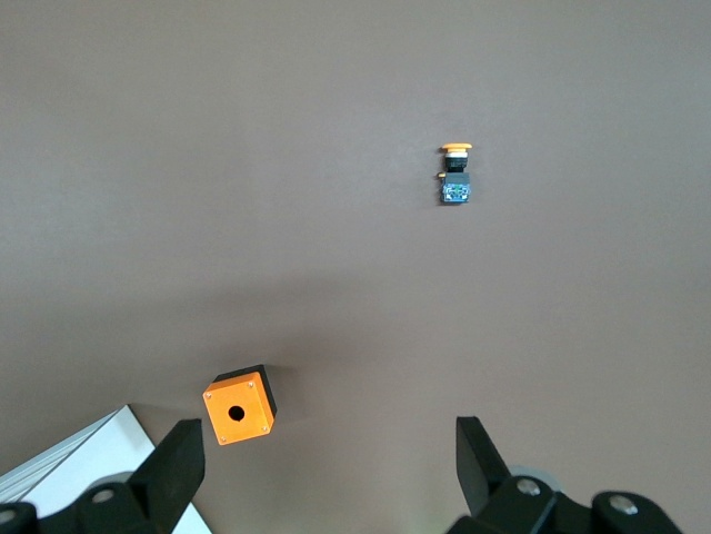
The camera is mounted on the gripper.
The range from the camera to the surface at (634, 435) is six hundred forty-five millimetres.
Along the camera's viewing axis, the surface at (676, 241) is six hundred five millimetres out.
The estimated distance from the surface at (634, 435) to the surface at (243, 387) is five hundred eighty-three millimetres.
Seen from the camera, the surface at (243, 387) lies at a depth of five hundred sixty-six millimetres.
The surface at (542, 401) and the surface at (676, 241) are two hundred ninety-six millimetres apart.
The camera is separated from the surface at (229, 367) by six hundred twenty-four millimetres.
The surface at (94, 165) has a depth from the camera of five hundred eighty-five millimetres.
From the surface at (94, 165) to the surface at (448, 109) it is four hundred eighty-eight millimetres.
